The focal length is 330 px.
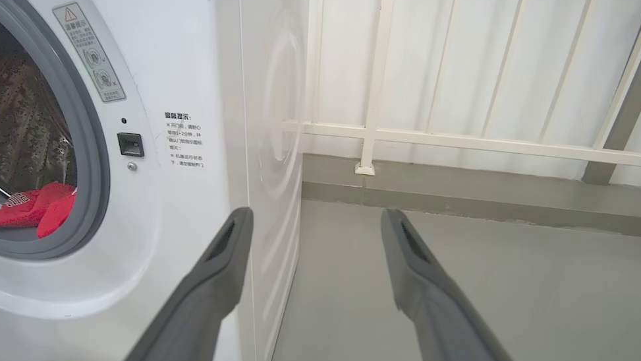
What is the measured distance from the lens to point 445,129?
1294mm

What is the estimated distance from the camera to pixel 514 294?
2.705 feet

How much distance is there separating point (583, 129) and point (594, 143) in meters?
0.070

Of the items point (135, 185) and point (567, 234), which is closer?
point (135, 185)

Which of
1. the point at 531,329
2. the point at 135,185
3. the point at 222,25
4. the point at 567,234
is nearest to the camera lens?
the point at 222,25

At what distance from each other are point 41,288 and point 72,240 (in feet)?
0.392

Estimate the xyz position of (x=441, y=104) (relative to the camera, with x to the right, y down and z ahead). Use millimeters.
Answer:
(457, -288, 1259)

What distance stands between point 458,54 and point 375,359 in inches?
41.46

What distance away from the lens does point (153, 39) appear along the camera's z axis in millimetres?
241

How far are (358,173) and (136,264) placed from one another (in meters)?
1.023

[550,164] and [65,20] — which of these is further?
[550,164]

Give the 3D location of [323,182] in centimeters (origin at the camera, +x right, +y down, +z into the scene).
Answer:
(0.8, 0.8, 122.4)

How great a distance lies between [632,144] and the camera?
3.878ft

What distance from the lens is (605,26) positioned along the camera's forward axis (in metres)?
1.070

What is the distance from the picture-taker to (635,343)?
0.690m

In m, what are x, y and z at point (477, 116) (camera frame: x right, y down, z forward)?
(0.595, -0.243, 1.260)

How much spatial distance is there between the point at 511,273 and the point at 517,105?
65.1 cm

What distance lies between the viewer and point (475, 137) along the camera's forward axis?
1.238m

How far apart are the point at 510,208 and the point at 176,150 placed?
1.177 metres

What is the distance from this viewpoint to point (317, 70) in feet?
4.102

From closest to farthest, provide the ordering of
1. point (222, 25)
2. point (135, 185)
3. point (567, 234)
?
point (222, 25) < point (135, 185) < point (567, 234)

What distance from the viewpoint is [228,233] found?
0.094 m
